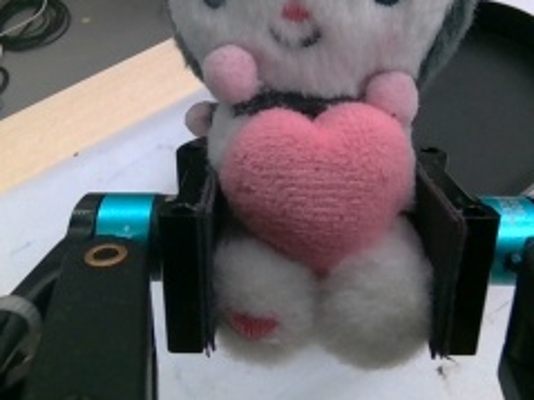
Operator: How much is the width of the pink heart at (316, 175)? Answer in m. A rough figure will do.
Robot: 0.02
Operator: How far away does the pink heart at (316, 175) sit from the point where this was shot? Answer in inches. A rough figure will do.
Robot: 2
